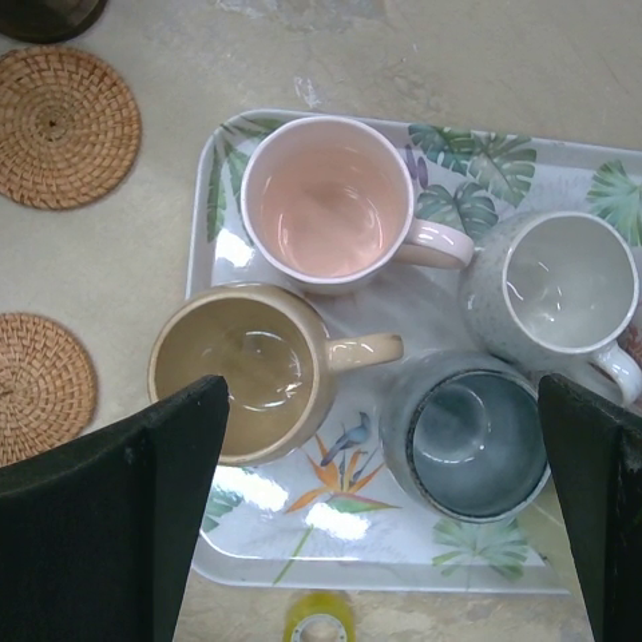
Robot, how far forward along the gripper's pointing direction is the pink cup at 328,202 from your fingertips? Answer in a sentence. Along where the gripper points, the separation between its tips and the pink cup at 328,202 is 19.6 centimetres.
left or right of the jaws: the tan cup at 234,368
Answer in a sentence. Aligning the TCP with the tan cup at 234,368 requires a shift to the left.
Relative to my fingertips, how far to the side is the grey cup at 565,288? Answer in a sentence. The horizontal offset in the image from the tool tip to the grey cup at 565,288 is 12.4 centimetres to the right.
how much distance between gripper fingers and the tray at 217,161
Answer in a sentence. From the end effector fingertips to the tray at 217,161 it is 25.7 centimetres.
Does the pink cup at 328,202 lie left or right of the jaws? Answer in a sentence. With respect to the fingers, the pink cup at 328,202 is located on the left.
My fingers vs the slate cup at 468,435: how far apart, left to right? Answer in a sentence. The off-center distance of the slate cup at 468,435 from the gripper centerline is 5.6 centimetres to the right.
